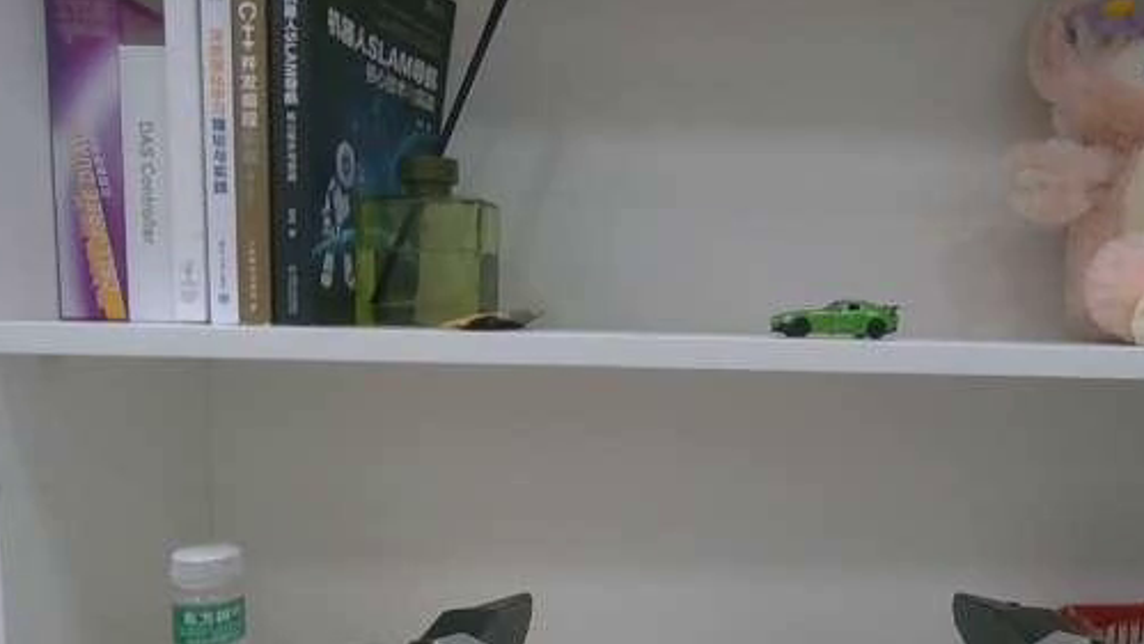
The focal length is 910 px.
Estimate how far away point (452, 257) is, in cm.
61.5
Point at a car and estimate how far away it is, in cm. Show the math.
Position in the image: (833, 322)
Edge pixels: (771, 317), (900, 320)
Size in pixels = √((900 − 771)² + (320 − 317)²) = 129 px
Physical size ≈ 8.3 cm
Depth = focal length × physical size / size in pixels = 910 × 8.3 / 129 = 58.6 cm
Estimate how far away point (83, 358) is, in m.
0.589
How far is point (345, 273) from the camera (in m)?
0.606
